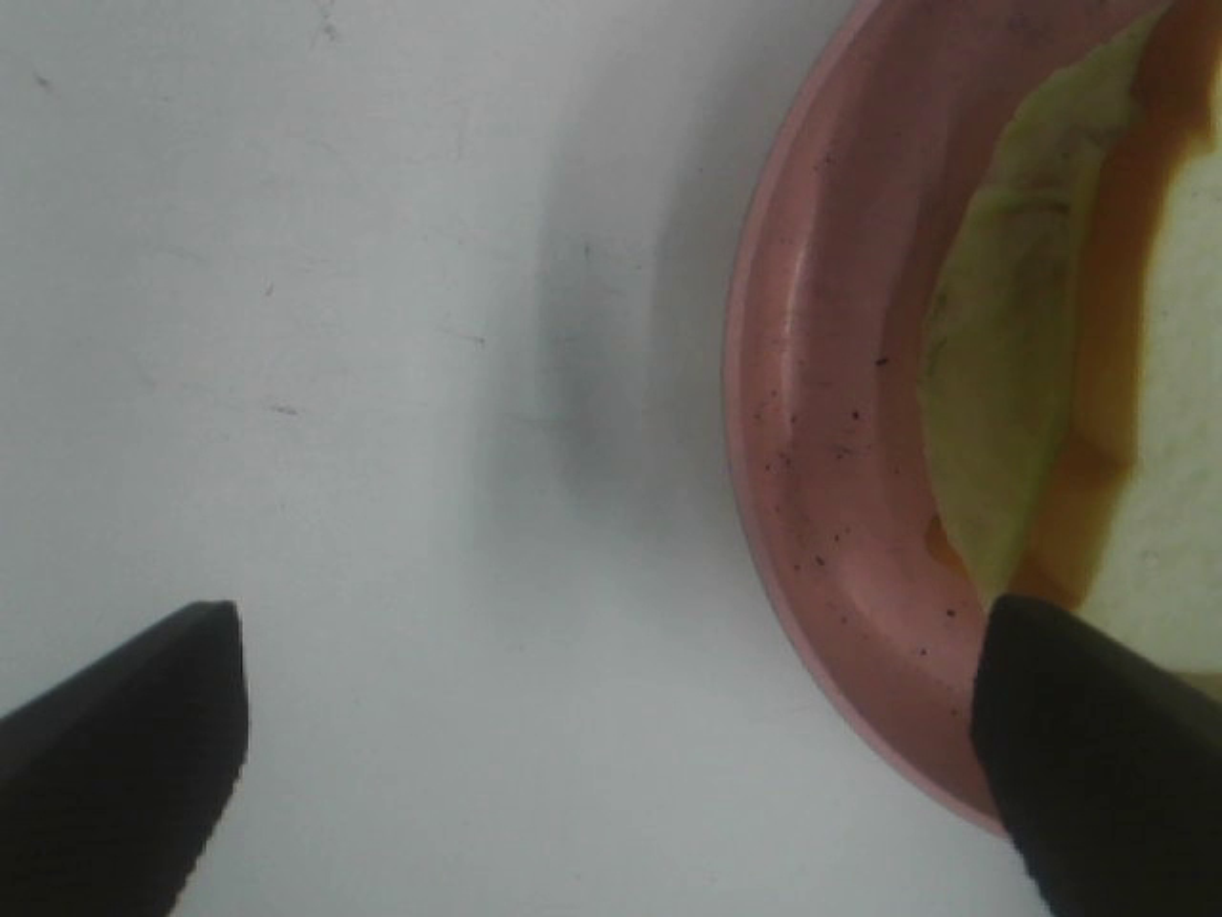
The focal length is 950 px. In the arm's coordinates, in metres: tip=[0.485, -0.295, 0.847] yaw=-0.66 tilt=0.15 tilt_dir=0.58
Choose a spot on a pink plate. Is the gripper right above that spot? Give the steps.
Pink plate: pixel (902, 113)
Spot straight below the gripper: (580, 461)
Gap right in the picture: about 0.064 m
Gap up in the picture: about 0.075 m
Picture right, in the arm's axes = (cos(yaw), sin(yaw)) = (cos(-0.66), sin(-0.66)) = (0.790, -0.613)
Picture up, in the arm's axes = (-sin(yaw), cos(yaw)) = (0.613, 0.790)
Move = gap right * picture right + gap up * picture up = 0.064 * (0.790, -0.613) + 0.075 * (0.613, 0.790) = (0.097, 0.020) m
Goal = tip + move = (0.485, -0.295) + (0.097, 0.020) = (0.582, -0.275) m
Length of the move = sqrt(0.097^2 + 0.020^2) = 0.099 m
Lined up (within 0.02 m)? 0.099 >= 0.02, so no
